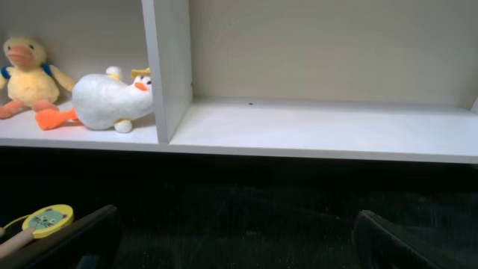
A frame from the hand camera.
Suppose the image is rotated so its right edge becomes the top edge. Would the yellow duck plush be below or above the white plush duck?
below
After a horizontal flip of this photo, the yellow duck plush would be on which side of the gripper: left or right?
right
